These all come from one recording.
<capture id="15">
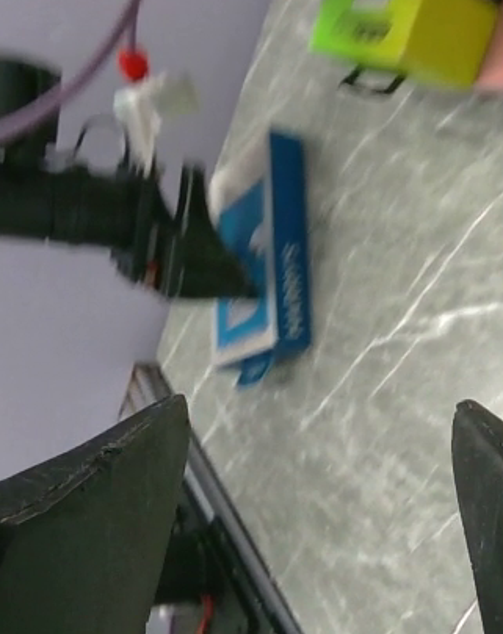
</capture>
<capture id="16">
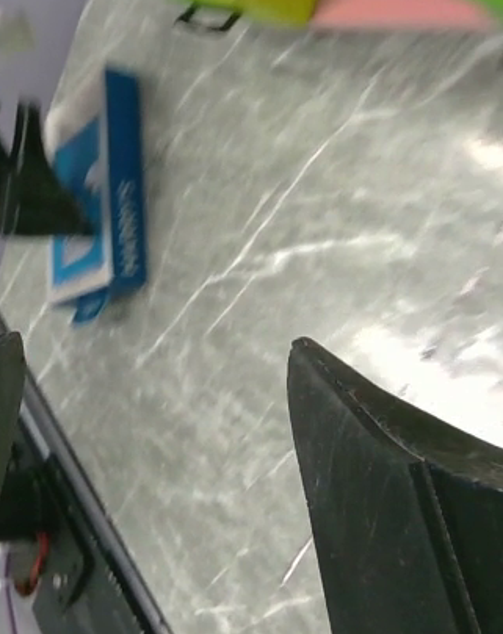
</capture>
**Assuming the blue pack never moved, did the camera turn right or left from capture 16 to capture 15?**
left

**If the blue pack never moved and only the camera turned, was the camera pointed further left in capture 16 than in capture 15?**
no

